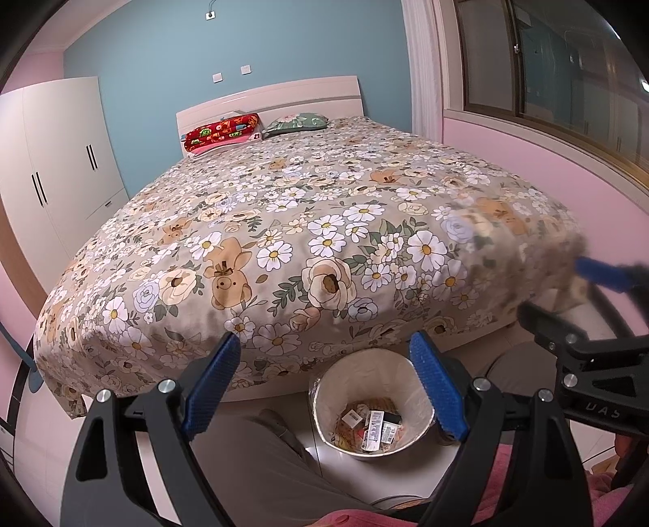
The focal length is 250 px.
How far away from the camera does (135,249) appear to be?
536 mm

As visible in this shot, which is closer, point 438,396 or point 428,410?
point 438,396

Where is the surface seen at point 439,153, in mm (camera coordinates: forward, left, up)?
(862, -457, 472)

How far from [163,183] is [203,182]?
547mm

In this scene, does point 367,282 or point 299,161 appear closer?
point 367,282

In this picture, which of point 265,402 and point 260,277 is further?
point 265,402

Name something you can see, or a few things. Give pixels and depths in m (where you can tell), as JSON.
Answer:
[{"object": "small round bin", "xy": [365, 377], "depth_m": 0.584}, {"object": "wide window", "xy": [568, 81]}, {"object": "bed", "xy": [308, 227], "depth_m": 0.471}, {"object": "white curtain", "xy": [422, 69], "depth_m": 1.543}, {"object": "pale tiled floor", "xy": [49, 446]}]

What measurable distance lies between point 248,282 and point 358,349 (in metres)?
0.284

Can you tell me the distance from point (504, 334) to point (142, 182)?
3.207 metres

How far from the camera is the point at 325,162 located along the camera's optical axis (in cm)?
85.6

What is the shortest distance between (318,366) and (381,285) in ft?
0.802

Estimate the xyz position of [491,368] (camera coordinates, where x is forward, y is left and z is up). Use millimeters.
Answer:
(347, -293, -176)

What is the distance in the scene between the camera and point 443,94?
5.231ft

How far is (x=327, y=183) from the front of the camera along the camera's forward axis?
0.684 m

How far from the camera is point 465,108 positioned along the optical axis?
5.258 feet

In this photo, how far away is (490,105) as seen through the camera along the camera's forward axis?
1.316m

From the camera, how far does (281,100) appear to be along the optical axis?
1.871 metres

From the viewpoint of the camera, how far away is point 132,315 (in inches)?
13.46
